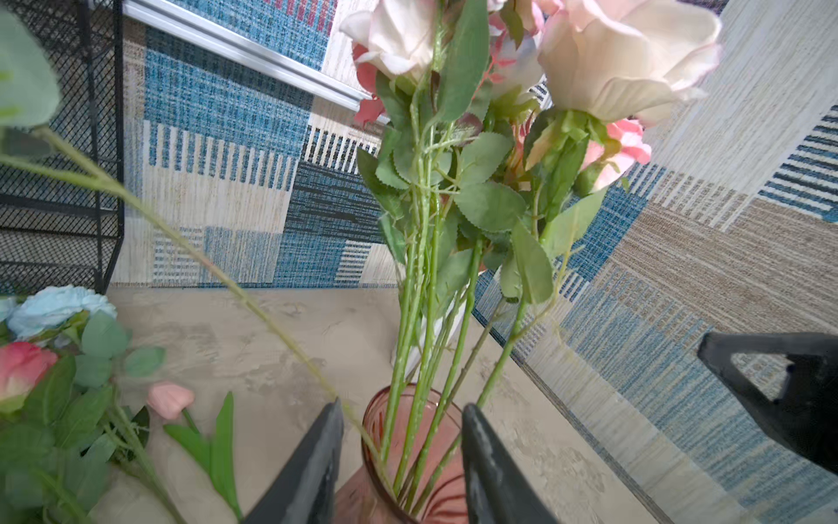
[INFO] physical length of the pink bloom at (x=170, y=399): 4.3 cm
